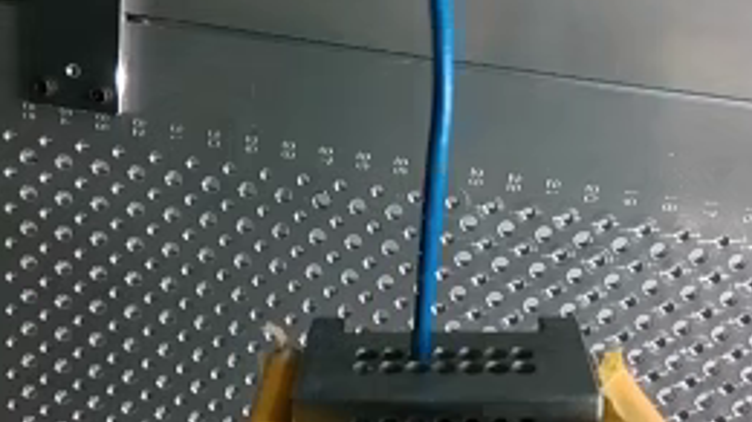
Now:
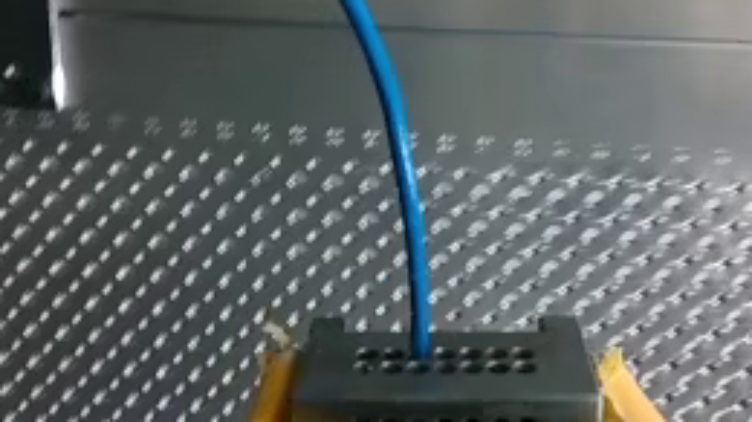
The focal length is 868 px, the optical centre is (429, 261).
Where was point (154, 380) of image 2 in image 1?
[187, 394]
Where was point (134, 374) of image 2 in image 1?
[166, 386]
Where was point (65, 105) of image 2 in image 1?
[124, 110]
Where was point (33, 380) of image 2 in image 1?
[58, 384]
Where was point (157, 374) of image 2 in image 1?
[191, 388]
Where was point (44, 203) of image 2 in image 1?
[92, 206]
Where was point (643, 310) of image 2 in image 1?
[692, 363]
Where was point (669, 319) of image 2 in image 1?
[717, 374]
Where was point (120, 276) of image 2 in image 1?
[164, 286]
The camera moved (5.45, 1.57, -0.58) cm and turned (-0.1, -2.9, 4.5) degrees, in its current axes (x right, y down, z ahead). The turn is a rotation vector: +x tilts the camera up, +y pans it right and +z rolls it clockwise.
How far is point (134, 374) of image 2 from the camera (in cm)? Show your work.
Same point in image 1: (166, 386)
Lens distortion: small
Without the rotation = (166, 386) rotated by (0.1, 2.9, -4.5) degrees = (224, 401)
Shift in x = 224 − 134 = 90 px
Pixels from centre = 224 − 429 = -205 px
Depth = (focal length × move right − pixels from centre × move ahead) ÷ shift = (868 × 5.45 − (-205) × (-0.58)) ÷ 90 = (4730.6 − 118.9) ÷ 90 = 4611.7 ÷ 90 = 51.2 cm
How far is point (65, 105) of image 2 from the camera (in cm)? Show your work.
Same point in image 1: (124, 110)
Lens distortion: small
Without the rotation = (124, 110) rotated by (0.1, 2.9, -4.5) degrees = (162, 133)
Shift in x = 162 − 65 = 97 px
Pixels from centre = 162 − 429 = -267 px
Depth = (focal length × move right − pixels from centre × move ahead) ÷ shift = (868 × 5.45 − (-267) × (-0.58)) ÷ 97 = (4730.6 − 154.86) ÷ 97 = 4575.74 ÷ 97 = 47.2 cm
